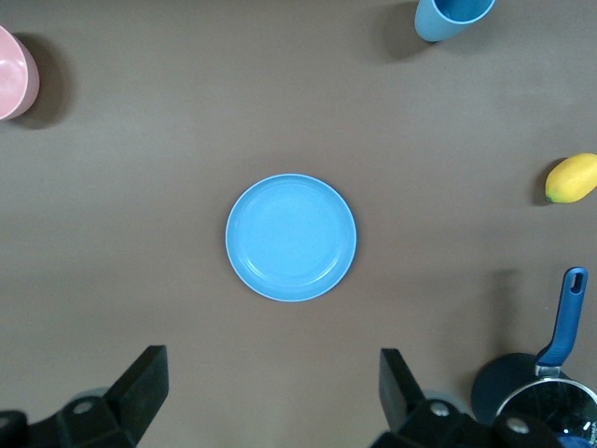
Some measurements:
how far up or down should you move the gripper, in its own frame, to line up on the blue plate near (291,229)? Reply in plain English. Offset is 0.8 cm up.
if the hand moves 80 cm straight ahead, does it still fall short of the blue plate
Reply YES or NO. NO.
